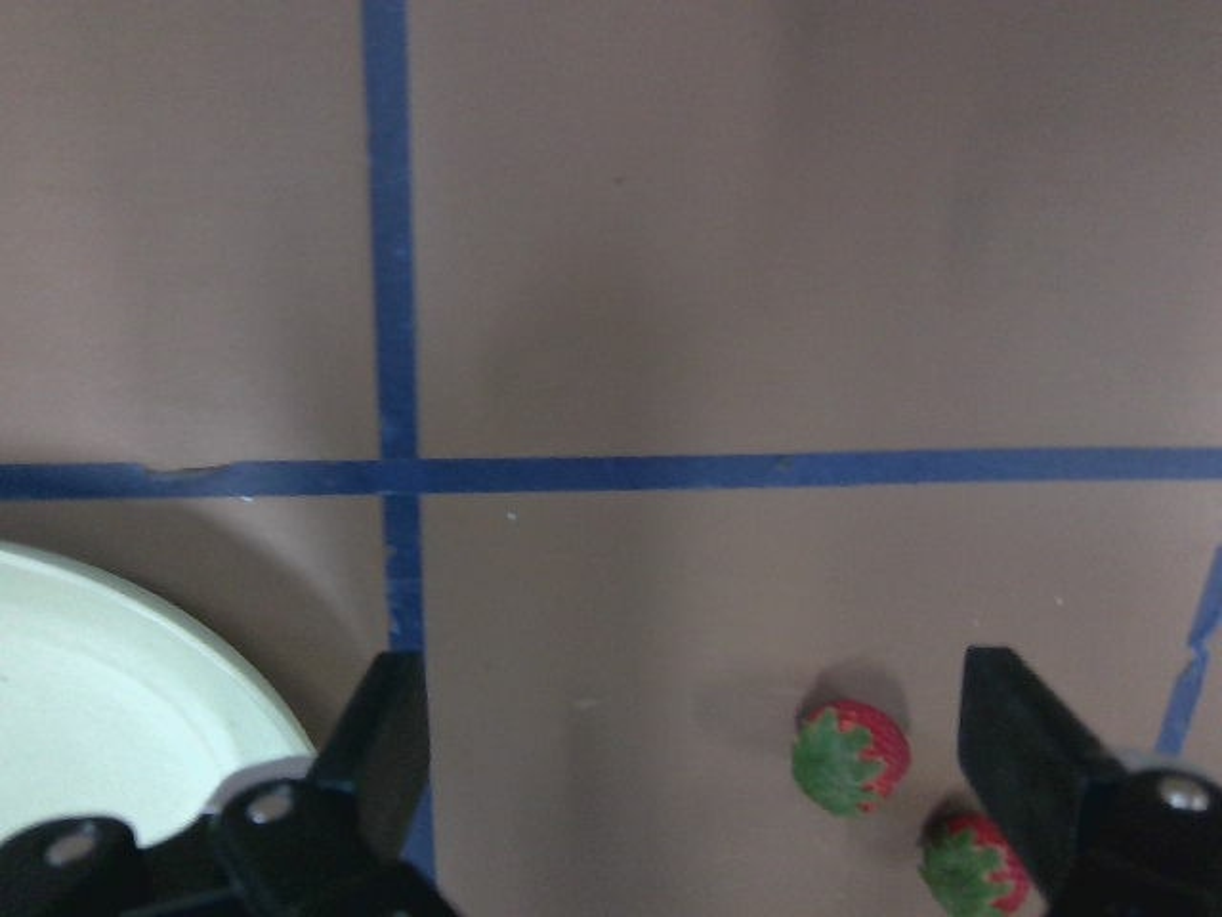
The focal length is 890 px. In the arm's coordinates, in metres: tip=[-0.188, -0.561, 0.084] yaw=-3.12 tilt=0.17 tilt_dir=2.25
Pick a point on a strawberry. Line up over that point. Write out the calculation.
Strawberry: at (850, 749)
Where the gripper would land: (641, 496)
Gap right in the picture ≈ 0.055 m
Gap up in the picture ≈ -0.069 m
Picture right, in the arm's axes = (cos(yaw), sin(yaw)) = (cos(-3.12), sin(-3.12)) = (-1.000, -0.022)
Picture up, in the arm's axes = (-sin(yaw), cos(yaw)) = (0.022, -1.000)
Move = gap right · picture right + gap up · picture up = 0.055 · (-1.000, -0.022) + (-0.069) · (0.022, -1.000) = (-0.057, 0.068) m
Goal = tip + move = (-0.188, -0.561) + (-0.057, 0.068) = (-0.245, -0.493) m
Distance to move = √((-0.057)² + 0.068²) = 0.089 m
Lined up to begin with (within 0.02 m)? 0.089 ≥ 0.02, so no
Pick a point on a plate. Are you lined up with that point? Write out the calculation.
Plate: at (134, 707)
Where the gripper would land: (641, 496)
Gap right in the picture ≈ -0.137 m
Gap up in the picture ≈ -0.049 m
Picture right, in the arm's axes = (cos(yaw), sin(yaw)) = (cos(-3.12), sin(-3.12)) = (-1.000, -0.022)
Picture up, in the arm's axes = (-sin(yaw), cos(yaw)) = (0.022, -1.000)
Move = gap right · picture right + gap up · picture up = -0.137 · (-1.000, -0.022) + (-0.049) · (0.022, -1.000) = (0.136, 0.052) m
Goal = tip + move = (-0.188, -0.561) + (0.136, 0.052) = (-0.052, -0.509) m
Distance to move = √(0.136² + 0.052²) = 0.146 m
Lined up (within 0.02 m)? 0.146 ≥ 0.02, so no
